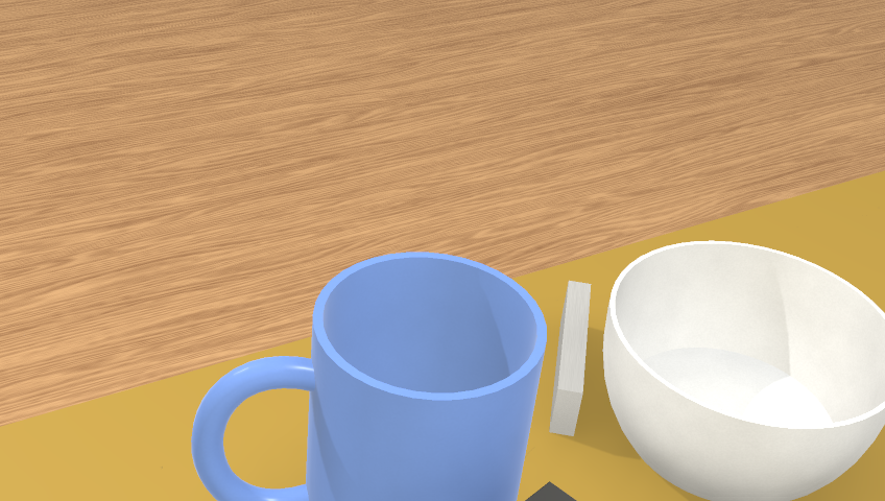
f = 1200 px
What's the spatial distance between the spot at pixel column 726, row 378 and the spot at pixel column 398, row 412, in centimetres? 20 cm
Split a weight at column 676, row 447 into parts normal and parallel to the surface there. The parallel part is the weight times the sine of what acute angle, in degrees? 79 degrees
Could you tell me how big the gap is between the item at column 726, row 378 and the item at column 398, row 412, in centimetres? 5 cm
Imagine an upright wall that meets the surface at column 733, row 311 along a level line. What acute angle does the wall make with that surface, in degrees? 15 degrees
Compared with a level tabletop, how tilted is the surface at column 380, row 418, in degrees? 90 degrees
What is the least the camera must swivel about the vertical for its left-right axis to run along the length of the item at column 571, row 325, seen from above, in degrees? 82 degrees
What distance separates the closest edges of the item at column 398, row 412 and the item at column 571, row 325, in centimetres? 4 cm
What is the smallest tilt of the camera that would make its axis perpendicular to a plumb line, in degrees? 35 degrees
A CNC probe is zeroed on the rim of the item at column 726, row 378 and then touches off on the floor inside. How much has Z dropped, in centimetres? 5 cm
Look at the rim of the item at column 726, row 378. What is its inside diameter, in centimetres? 11 cm
